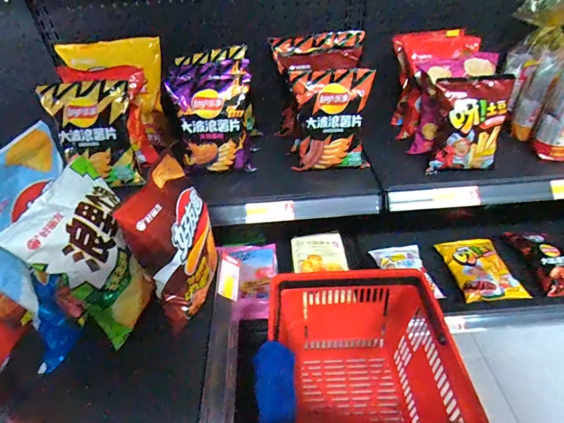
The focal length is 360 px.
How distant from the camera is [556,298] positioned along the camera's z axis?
0.832 metres

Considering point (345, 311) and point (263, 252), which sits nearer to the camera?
point (345, 311)

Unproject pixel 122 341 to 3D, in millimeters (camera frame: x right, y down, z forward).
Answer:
(-218, 178, 490)

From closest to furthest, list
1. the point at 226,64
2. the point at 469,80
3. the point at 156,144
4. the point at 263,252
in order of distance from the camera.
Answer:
the point at 469,80 < the point at 226,64 < the point at 156,144 < the point at 263,252

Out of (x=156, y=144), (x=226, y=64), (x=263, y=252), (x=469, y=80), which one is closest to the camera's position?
(x=469, y=80)

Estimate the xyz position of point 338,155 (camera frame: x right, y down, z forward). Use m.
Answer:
(0.116, -0.116, 0.735)

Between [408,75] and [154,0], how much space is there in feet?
1.916

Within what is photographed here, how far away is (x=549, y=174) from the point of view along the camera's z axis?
0.713 m

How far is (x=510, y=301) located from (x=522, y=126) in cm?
40.3

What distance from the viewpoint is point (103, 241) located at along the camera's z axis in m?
0.453

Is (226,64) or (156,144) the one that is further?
(156,144)

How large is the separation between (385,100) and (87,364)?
0.819 meters

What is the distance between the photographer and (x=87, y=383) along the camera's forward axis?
1.519 feet

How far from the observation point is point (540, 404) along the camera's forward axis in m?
0.814

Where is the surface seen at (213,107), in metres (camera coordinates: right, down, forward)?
(-0.131, -0.199, 0.685)

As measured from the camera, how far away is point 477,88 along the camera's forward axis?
680 millimetres

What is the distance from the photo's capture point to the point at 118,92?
2.250 ft

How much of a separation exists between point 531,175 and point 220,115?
0.625 meters

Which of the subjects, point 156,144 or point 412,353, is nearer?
point 412,353

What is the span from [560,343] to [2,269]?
107.2 centimetres

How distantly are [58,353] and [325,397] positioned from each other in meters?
0.553

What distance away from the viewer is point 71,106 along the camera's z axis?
668 mm

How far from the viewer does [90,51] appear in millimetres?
771
